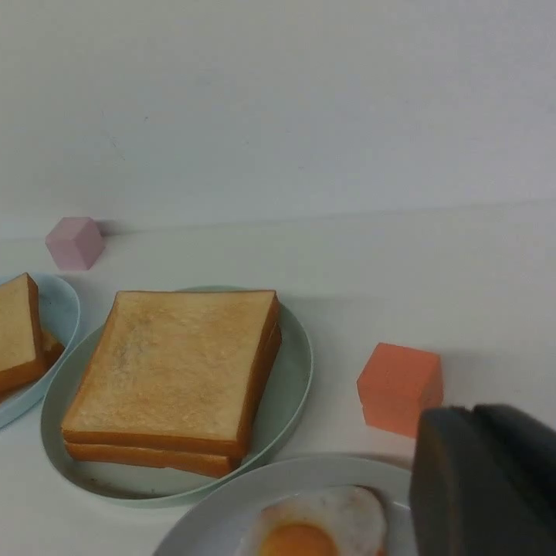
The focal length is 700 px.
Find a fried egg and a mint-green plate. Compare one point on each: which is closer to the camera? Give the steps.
Fried egg: at (327, 522), depth ≈ 35.8 cm
Mint-green plate: at (138, 487), depth ≈ 42.3 cm
Depths: 35.8 < 42.3
Closer: fried egg
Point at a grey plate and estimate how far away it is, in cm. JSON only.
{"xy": [207, 531], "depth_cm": 37.7}
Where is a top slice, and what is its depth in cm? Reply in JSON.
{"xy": [169, 387], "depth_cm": 42.4}
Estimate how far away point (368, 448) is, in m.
0.400
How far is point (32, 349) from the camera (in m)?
0.507
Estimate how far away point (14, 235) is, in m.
0.733
